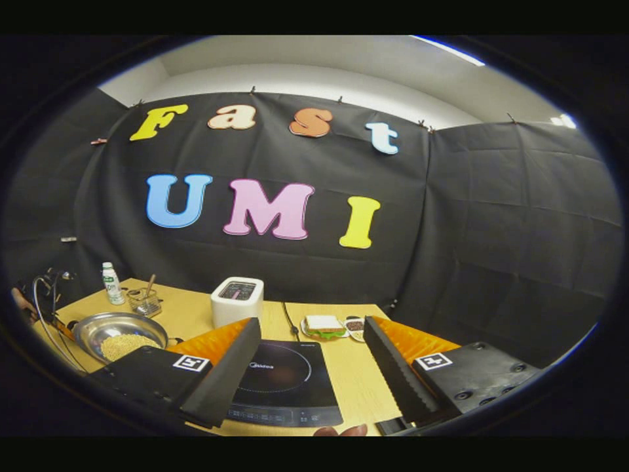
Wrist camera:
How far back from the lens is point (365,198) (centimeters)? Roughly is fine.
89
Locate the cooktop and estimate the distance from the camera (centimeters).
(284,379), 29 cm
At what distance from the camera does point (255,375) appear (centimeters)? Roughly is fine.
28
